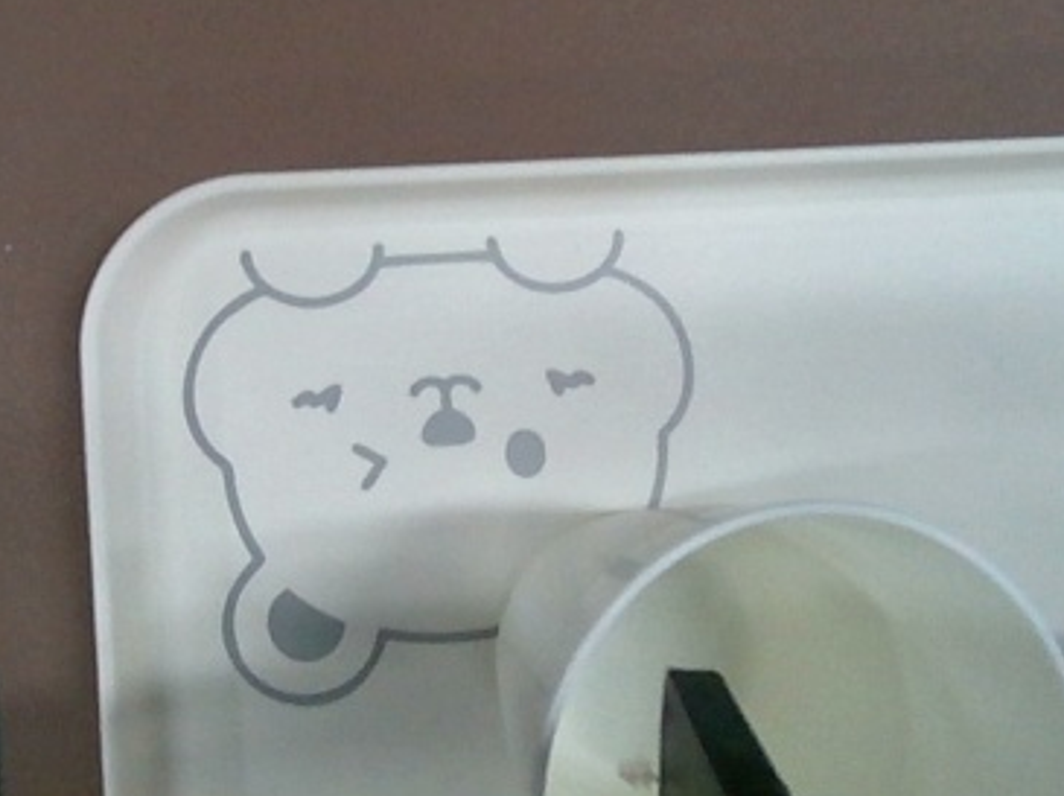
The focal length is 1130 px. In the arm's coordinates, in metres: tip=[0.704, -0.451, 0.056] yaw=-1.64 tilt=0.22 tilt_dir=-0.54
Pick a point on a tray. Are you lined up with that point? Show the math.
Tray: pixel (368, 380)
Going straight down, the gripper lands at: (319, 651)
Offset right in the image: about 0.010 m
Offset up in the image: about 0.054 m
Image right, in the arm's axes = (cos(yaw), sin(yaw)) = (cos(-1.64), sin(-1.64)) = (-0.069, -0.998)
Image up, in the arm's axes = (-sin(yaw), cos(yaw)) = (0.998, -0.069)
Move = offset right * image right + offset up * image up = 0.010 * (-0.069, -0.998) + 0.054 * (0.998, -0.069) = (0.053, -0.014) m
Goal = tip + move = (0.704, -0.451) + (0.053, -0.014) = (0.757, -0.465) m
Distance to move = sqrt(0.053^2 + (-0.014)^2) = 0.055 m
Lined up (within 0.02 m)? 0.055 >= 0.02, so no
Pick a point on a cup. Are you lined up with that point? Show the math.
Cup: pixel (905, 686)
Going straight down, the gripper lands at: (319, 651)
Offset right in the image: about 0.106 m
Offset up in the image: about -0.005 m
Image right, in the arm's axes = (cos(yaw), sin(yaw)) = (cos(-1.64), sin(-1.64)) = (-0.069, -0.998)
Image up, in the arm's axes = (-sin(yaw), cos(yaw)) = (0.998, -0.069)
Move = offset right * image right + offset up * image up = 0.106 * (-0.069, -0.998) + (-0.005) * (0.998, -0.069) = (-0.012, -0.105) m
Goal = tip + move = (0.704, -0.451) + (-0.012, -0.105) = (0.692, -0.556) m
Distance to move = sqrt((-0.012)^2 + (-0.105)^2) = 0.106 m
Lined up (within 0.02 m)? 0.106 >= 0.02, so no
